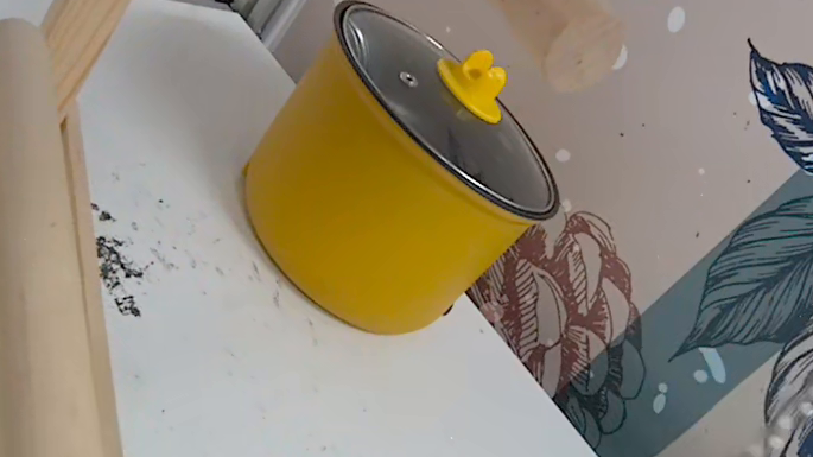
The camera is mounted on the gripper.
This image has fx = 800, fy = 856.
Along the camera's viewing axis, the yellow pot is 42.2 centimetres out.
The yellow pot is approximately 15.1 centimetres in width.
